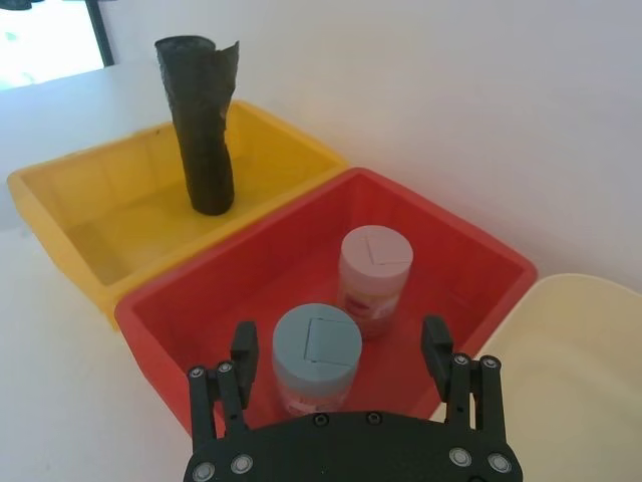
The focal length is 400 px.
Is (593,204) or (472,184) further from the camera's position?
(472,184)

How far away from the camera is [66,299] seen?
33.2 cm

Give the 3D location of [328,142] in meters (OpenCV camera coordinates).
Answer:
(0.007, -0.128, 0.512)

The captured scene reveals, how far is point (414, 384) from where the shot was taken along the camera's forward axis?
1.003ft

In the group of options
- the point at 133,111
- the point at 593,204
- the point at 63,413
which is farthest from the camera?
the point at 133,111

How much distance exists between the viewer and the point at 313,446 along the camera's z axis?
103 millimetres

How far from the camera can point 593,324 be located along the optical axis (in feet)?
0.981

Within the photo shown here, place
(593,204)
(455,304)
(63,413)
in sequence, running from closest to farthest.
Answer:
(63,413) → (593,204) → (455,304)

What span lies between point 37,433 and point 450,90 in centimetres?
41.7

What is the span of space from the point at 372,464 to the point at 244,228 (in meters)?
0.244

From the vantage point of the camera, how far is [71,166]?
363 millimetres

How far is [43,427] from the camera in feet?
0.859

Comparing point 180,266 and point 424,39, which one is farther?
point 424,39

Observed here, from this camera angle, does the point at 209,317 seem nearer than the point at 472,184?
Yes

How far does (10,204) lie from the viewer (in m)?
0.408

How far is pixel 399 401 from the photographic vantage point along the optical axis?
0.297 metres

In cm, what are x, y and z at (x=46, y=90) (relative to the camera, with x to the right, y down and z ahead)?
(-41.3, -22.5, 58.3)

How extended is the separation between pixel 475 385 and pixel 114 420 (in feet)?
0.796

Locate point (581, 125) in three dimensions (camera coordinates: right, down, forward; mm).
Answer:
(192, -86, 290)

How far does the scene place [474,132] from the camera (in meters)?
0.358

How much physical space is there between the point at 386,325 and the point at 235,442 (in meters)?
0.234

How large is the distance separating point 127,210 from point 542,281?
0.398 metres

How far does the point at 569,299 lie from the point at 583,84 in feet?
0.517
